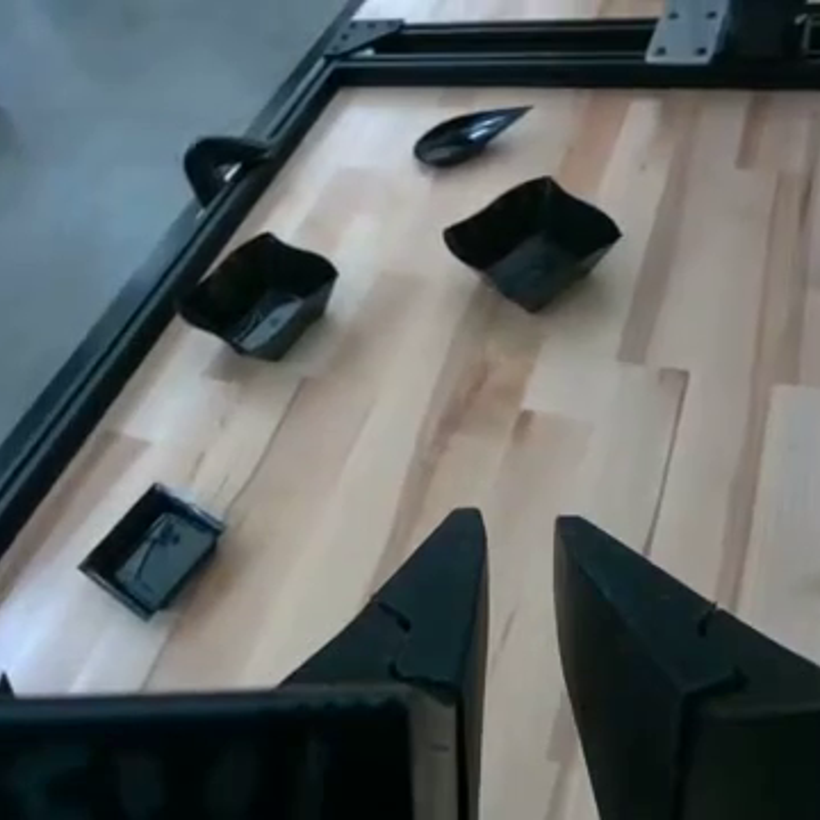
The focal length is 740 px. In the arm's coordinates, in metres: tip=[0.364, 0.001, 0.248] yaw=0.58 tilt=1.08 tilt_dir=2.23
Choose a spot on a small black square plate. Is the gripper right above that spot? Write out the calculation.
Small black square plate: pixel (160, 543)
Going straight down, the gripper lands: below the image
Error right in the image ~ -0.213 m
Error up in the image ~ 0.160 m
Image right, in the arm's axes = (cos(yaw), sin(yaw)) = (cos(0.58), sin(0.58)) = (0.836, 0.548)
Image up, in the arm's axes = (-sin(yaw), cos(yaw)) = (-0.548, 0.836)
Move = error right * image right + error up * image up = -0.213 * (0.836, 0.548) + 0.160 * (-0.548, 0.836) = (-0.266, 0.017) m
New position = tip + move = (0.364, 0.001) + (-0.266, 0.017) = (0.098, 0.018) m
Length of the move = sqrt((-0.266)**2 + 0.017**2) = 0.267 m
Lined up (within 0.02 m)? 0.267 >= 0.02, so no
